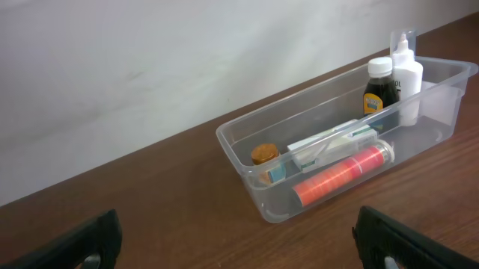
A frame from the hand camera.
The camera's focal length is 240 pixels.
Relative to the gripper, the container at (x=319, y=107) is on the right.
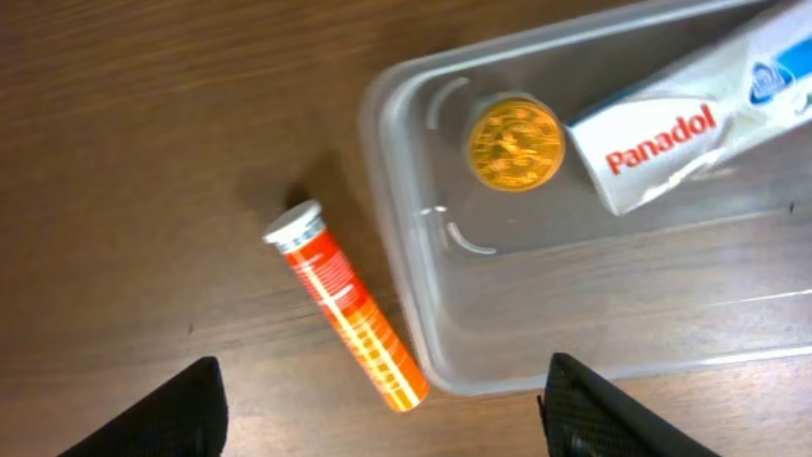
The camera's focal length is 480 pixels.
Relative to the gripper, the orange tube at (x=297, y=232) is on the left.
